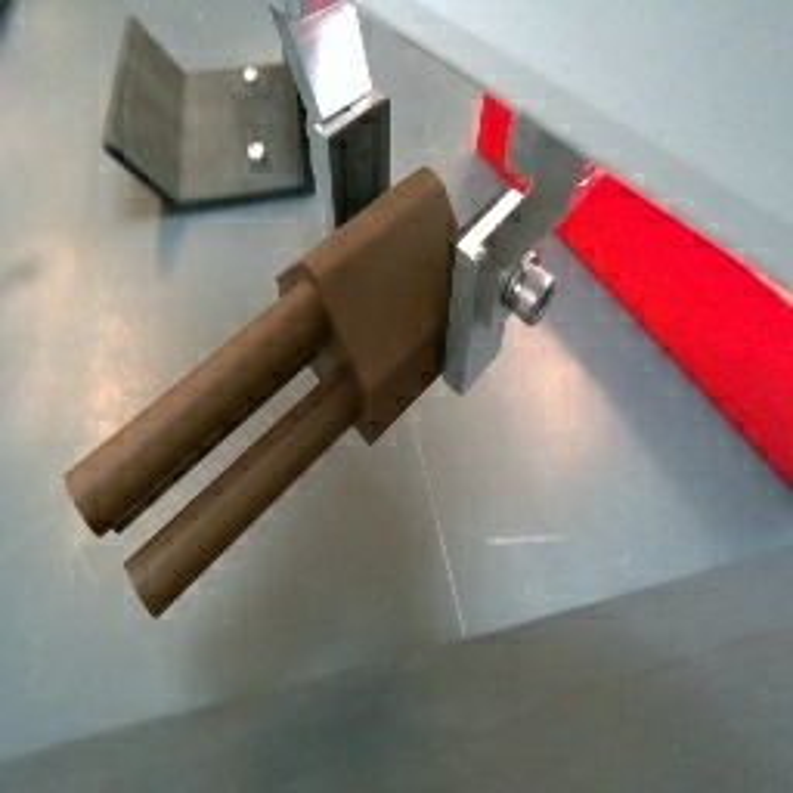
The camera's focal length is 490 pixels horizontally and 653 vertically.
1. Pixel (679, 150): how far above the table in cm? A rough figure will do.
14 cm
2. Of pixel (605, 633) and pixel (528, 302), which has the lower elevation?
pixel (605, 633)
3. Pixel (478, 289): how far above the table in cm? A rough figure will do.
9 cm
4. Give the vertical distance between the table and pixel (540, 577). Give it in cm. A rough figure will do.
0 cm
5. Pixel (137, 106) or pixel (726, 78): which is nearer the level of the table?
pixel (137, 106)
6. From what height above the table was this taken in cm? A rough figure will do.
17 cm
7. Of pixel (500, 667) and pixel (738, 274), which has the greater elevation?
pixel (738, 274)
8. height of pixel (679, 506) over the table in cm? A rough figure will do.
0 cm
